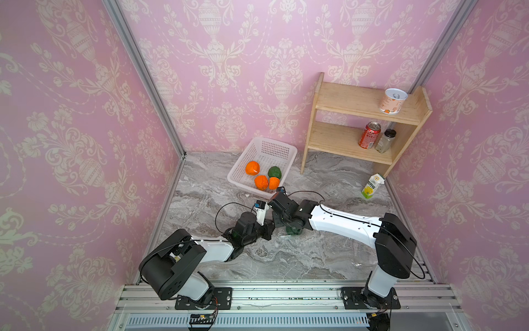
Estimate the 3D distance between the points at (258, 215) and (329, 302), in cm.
40.5
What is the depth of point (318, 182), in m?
1.095
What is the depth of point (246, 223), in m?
0.682
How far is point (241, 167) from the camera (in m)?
1.078
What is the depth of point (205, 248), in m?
0.517
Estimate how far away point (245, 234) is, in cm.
69.8
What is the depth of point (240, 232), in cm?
68.4
